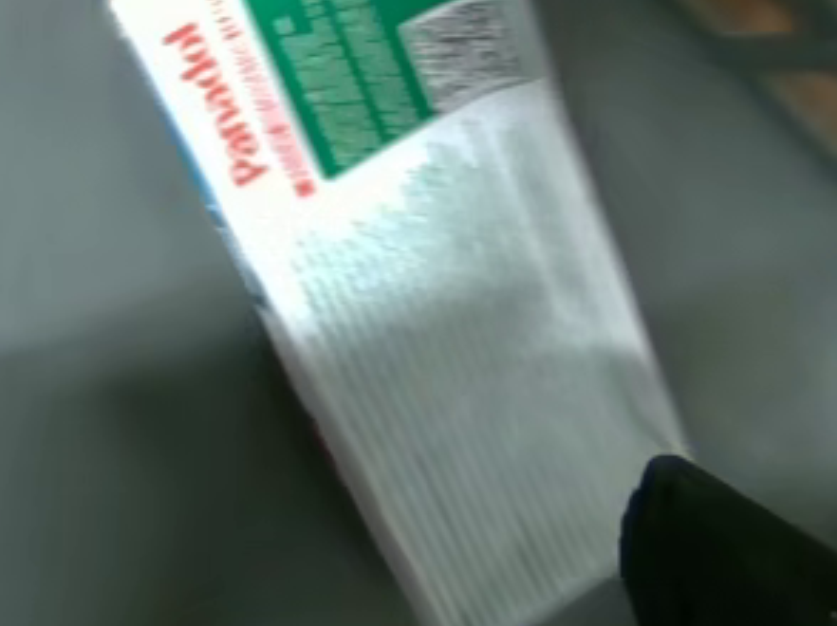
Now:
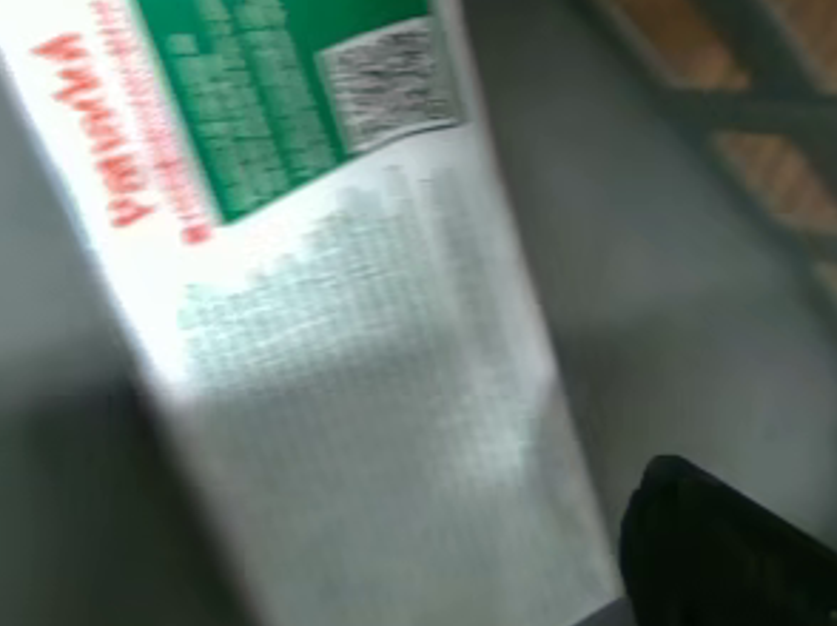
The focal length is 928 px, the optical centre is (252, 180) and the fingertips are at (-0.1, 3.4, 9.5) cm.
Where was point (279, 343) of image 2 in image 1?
[377, 282]
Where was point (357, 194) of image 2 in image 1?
[443, 148]
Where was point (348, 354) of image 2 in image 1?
[440, 289]
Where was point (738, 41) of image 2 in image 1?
out of view
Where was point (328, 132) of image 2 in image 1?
[413, 94]
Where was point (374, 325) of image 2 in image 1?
[463, 263]
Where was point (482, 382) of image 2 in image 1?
[565, 312]
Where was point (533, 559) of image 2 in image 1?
[621, 473]
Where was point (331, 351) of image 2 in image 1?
[425, 287]
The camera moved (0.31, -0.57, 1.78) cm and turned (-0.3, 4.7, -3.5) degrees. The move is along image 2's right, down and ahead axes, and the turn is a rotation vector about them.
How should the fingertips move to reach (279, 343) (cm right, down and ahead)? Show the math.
In image 1: (377, 282)
Lens distortion: small
Corrected for the turn = (377, 282) rotated by (0.3, -4.7, 3.5) degrees = (294, 281)
Disparity in y = 281 − 343 = -62 px
Pixels from centre = 281 − 180 = 101 px
Depth = (focal length × move down − pixels from centre × move ahead) ÷ disparity = (928 × (-0.57) − 101 × 1.78) ÷ (-62) = (-528.96 − 179.78) ÷ (-62) = -708.74 ÷ (-62) = 11.4 cm
Right of the camera = (x − centre x) × depth ÷ focal length = (279 − 252) × 11.4 ÷ 928 = 0.3 cm
Down from the camera = (y − centre y) × depth ÷ focal length = (343 − 180) × 11.4 ÷ 928 = 2.0 cm
From the fingertips = (right, down, depth) − fingertips = (0.3, 2.0, 11.4) − (-0.1, 3.4, 9.5) = (0.4, -1.4, 1.9) cm
Between the fingers? no
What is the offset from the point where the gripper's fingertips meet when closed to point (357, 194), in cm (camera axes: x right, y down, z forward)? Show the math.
In image 1: (443, 148)
Lens distortion: small
Corrected for the turn = (443, 148) rotated by (0.3, -4.7, 3.5) degrees = (367, 153)
Disparity in y = 153 − 194 = -41 px
Pixels from centre = 153 − 180 = -27 px
Depth = (focal length × move down − pixels from centre × move ahead) ÷ disparity = (928 × (-0.57) − (-27) × 1.78) ÷ (-41) = (-528.96 − (-48.06)) ÷ (-41) = -480.9 ÷ (-41) = 11.7 cm
Right of the camera = (x − centre x) × depth ÷ focal length = (357 − 252) × 11.7 ÷ 928 = 1.3 cm
Down from the camera = (y − centre y) × depth ÷ focal length = (194 − 180) × 11.7 ÷ 928 = 0.2 cm
From the fingertips = (right, down, depth) − fingertips = (1.3, 0.2, 11.7) − (-0.1, 3.4, 9.5) = (1.4, -3.2, 2.2) cm
Between the fingers? no
